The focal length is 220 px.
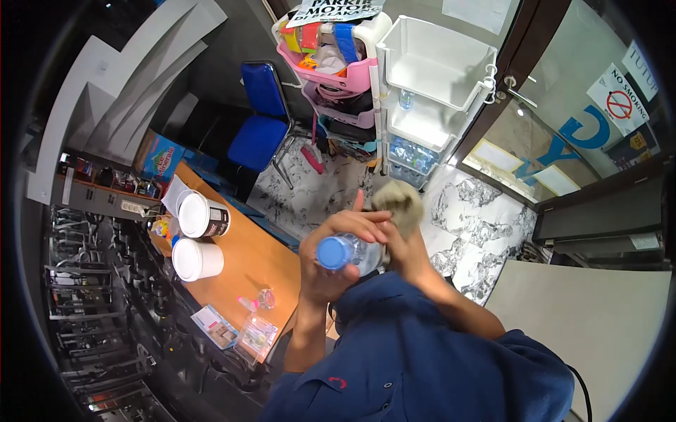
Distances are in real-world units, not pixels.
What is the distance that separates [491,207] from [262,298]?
1810 mm

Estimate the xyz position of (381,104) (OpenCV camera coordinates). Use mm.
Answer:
(131, -429, 777)

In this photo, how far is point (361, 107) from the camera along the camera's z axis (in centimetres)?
94.4

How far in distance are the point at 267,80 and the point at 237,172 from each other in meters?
1.050

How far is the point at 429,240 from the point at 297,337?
57.21 inches

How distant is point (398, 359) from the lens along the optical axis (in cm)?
26.7

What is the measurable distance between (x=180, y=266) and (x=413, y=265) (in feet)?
3.381

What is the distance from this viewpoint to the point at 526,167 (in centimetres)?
152.6

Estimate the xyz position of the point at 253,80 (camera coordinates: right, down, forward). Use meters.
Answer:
(-0.672, -0.946, 1.239)

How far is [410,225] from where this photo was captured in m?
0.288

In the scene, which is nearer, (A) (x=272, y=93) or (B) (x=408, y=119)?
(B) (x=408, y=119)

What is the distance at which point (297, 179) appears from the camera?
1.871m

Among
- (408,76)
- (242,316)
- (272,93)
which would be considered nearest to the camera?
(408,76)

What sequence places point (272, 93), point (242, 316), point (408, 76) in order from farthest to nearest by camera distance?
point (272, 93) → point (242, 316) → point (408, 76)

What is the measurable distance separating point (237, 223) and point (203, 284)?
44.8 cm

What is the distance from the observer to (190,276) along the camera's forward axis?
0.765m

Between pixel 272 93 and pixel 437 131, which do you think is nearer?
pixel 437 131

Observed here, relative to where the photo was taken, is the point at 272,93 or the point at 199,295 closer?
the point at 199,295

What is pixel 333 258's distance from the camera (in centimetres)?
20.0

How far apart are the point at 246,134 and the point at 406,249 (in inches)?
61.87

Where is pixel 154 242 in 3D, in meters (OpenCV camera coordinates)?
(-1.244, 0.194, 0.975)

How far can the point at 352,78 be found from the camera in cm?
62.1

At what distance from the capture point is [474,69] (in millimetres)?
555
